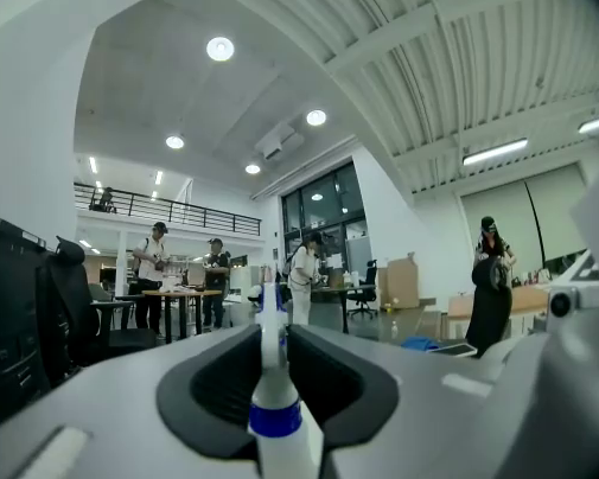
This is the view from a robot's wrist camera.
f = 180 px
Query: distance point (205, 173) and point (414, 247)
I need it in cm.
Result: 670.4 centimetres
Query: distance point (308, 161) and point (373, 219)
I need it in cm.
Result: 267.5 centimetres
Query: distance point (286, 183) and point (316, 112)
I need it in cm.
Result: 290.7 centimetres
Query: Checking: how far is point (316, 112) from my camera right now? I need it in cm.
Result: 386.1 centimetres
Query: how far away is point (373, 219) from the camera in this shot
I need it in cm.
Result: 452.1 centimetres
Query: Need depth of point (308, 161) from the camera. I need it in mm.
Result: 5443 millimetres
